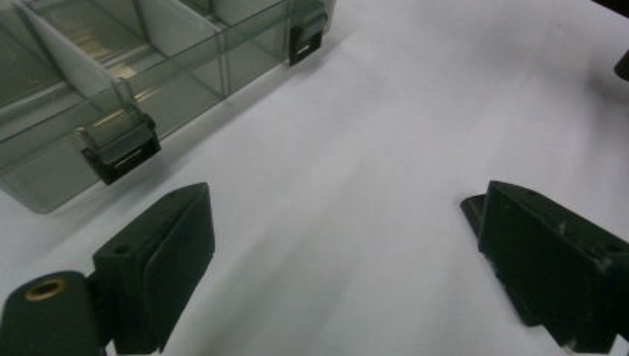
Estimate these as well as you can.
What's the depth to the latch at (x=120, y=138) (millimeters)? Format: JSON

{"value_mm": 121}

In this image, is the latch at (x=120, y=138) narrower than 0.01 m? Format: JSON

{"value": false}

